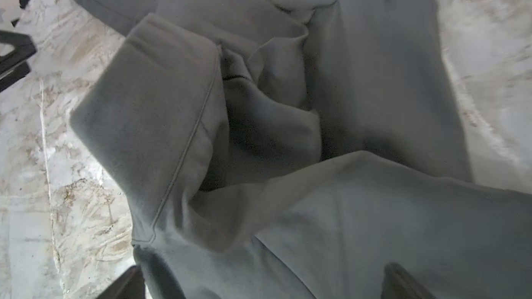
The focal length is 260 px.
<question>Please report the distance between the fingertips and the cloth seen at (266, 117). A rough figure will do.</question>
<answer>Estimated at 5 in.</answer>
